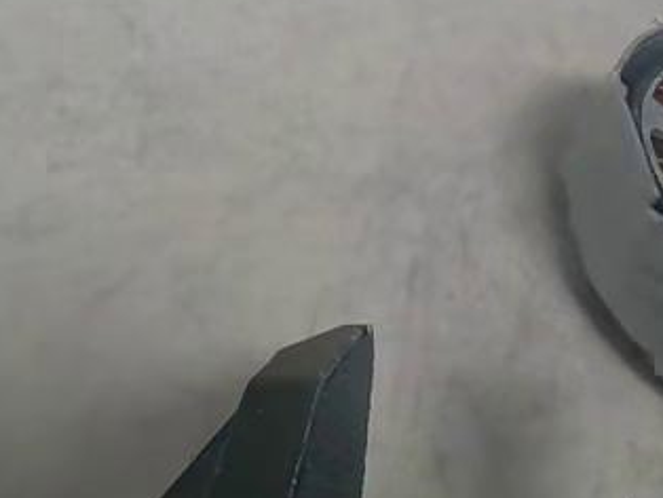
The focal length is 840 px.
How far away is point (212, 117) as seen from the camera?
15.3cm

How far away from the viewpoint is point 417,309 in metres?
0.137

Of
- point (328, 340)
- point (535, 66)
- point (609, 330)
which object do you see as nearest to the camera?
point (328, 340)

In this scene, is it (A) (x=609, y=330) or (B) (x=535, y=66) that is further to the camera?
(B) (x=535, y=66)

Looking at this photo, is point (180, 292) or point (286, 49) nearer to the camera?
point (180, 292)

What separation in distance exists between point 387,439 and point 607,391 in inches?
1.62

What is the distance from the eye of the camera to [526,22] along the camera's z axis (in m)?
0.196

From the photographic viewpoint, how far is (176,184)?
142 mm

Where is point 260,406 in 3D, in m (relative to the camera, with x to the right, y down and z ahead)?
(-0.007, 0.015, 0.082)

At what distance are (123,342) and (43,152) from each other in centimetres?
3.7

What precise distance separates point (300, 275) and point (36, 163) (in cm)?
4.5

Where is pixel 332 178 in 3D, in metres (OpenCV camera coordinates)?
(0.001, -0.012, 0.150)

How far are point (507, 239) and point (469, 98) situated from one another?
0.037 metres

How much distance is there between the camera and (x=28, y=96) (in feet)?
0.479

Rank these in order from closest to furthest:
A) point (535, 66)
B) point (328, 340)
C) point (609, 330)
1. point (328, 340)
2. point (609, 330)
3. point (535, 66)

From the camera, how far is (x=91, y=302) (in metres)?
0.125

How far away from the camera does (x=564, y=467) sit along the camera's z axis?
0.124 metres

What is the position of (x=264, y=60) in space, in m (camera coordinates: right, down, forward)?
(-0.012, -0.036, 0.164)

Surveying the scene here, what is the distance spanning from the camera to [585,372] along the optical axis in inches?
5.39

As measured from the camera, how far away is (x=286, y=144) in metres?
0.153

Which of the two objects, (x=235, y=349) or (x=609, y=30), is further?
(x=609, y=30)

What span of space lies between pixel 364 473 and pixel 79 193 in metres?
0.064
